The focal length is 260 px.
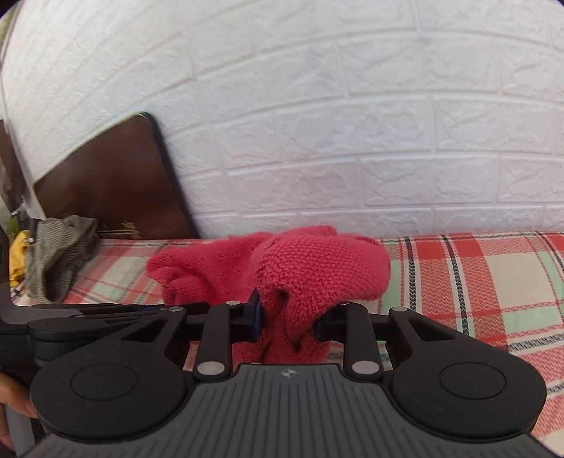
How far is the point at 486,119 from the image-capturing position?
0.235 m

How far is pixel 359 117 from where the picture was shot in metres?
0.293

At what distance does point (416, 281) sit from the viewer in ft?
0.815

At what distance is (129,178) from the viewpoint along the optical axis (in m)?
0.445

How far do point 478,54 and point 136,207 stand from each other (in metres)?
0.630

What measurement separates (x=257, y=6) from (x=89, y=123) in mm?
437

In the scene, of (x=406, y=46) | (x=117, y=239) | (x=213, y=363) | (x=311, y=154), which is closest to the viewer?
(x=213, y=363)

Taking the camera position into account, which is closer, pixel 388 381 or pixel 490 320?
pixel 388 381

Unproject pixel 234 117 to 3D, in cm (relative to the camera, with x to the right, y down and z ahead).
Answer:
(-7.6, -15.5, 33.9)

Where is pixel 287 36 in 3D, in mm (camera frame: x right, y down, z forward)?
(-2, -231, 257)

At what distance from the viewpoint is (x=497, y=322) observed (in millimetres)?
175

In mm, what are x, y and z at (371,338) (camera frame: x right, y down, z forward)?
(25, 33, 72)

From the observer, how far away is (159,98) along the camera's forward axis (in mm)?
350

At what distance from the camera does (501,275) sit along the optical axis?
0.212 meters

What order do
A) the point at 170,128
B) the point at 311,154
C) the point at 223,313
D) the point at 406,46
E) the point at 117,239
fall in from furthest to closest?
the point at 117,239 → the point at 170,128 → the point at 311,154 → the point at 406,46 → the point at 223,313

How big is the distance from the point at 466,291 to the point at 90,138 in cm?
68.9

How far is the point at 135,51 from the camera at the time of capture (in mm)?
307

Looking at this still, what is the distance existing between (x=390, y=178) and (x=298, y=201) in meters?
0.136

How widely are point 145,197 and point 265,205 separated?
251 mm

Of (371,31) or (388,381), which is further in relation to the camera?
(371,31)

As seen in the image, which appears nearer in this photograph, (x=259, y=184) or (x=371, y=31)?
(x=371, y=31)

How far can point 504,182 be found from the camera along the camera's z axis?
26.6 cm

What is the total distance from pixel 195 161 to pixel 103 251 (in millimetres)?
359
